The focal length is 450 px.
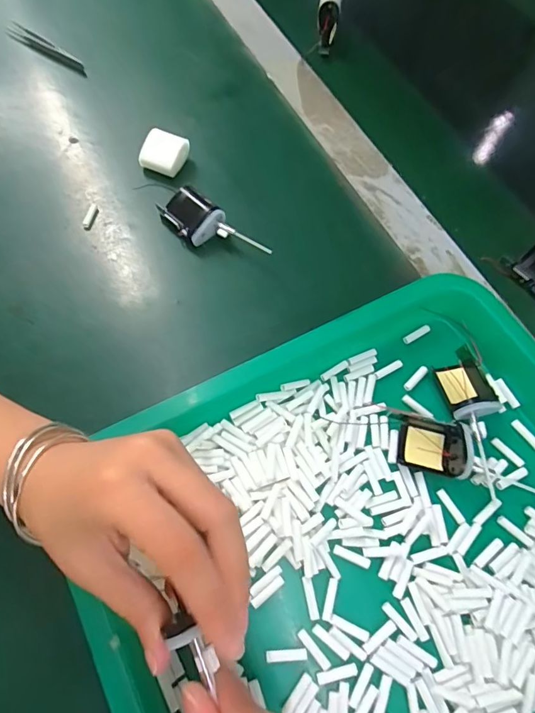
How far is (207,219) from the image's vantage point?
0.358 metres

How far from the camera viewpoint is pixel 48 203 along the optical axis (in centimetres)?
37.5

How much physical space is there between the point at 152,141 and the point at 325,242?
17.6cm

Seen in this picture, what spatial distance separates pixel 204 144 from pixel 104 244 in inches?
5.83

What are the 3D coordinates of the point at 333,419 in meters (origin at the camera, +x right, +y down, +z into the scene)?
(0.045, 0.042, 0.308)

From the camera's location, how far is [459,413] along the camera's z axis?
0.309 meters

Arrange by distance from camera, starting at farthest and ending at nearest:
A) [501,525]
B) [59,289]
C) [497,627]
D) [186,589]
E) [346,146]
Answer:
[346,146] > [59,289] > [501,525] > [497,627] > [186,589]

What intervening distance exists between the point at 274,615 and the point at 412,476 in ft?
0.397

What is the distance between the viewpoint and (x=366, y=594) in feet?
0.892

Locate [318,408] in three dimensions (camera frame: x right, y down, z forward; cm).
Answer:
(3.5, 3.6, 31.4)

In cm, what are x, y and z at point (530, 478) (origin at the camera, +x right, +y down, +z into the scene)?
(17.3, 8.0, 30.7)

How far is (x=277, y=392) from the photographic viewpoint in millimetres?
311

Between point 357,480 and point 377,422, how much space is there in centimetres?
4.3

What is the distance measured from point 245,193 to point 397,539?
30.1cm

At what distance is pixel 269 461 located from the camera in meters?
0.291

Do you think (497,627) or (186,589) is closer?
(186,589)

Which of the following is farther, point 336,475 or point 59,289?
point 59,289

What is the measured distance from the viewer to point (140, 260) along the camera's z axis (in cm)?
36.0

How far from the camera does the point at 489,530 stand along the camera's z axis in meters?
0.291

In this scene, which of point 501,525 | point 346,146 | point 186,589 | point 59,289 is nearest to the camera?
point 186,589

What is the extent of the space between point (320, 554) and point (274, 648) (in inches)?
2.20

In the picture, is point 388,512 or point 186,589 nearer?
point 186,589

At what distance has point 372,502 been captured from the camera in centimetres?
29.1
